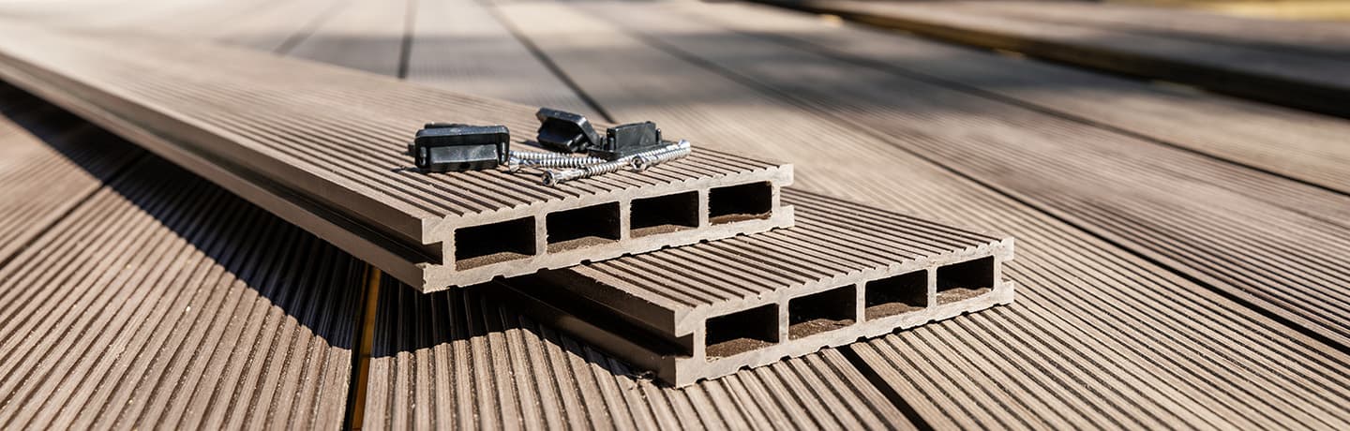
[request] Estimate the distance from the camera to the stainless steel screw at pixel <609, 165>.
(A) 63.6 cm (B) 31.3 cm
[reply] A
[request] Can you measure the stainless steel screw at pixel <609, 165> to the black fastener clip at pixel <460, 147>?
(A) 5.6 cm (B) 3.8 cm
[reply] A
[request] So is the black fastener clip at pixel <460, 147> further from the camera than 150 cm, would you say?
(A) Yes (B) No
[reply] B
[request] What depth would a depth sensor at the camera report for the surface at <435, 333>?
(A) 195.1 cm (B) 60.9 cm (C) 109.0 cm
[reply] B
[request] Find out if the surface at <522, 256> is farther than 20 cm from the camera
(A) Yes (B) No
[reply] A
[request] From where this photo was taken, how far away is the surface at <616, 357>?
(A) 97.8 cm (B) 59.1 cm
[reply] B
[request] What is the distance between the camera and the surface at <852, 277>?
(A) 59.1 cm (B) 37.0 cm
[reply] A
[request] need distance the surface at <852, 277> to the surface at <616, 357>
(A) 18.7 cm (B) 39.9 cm (C) 8.7 cm (D) 4.1 cm
[reply] C
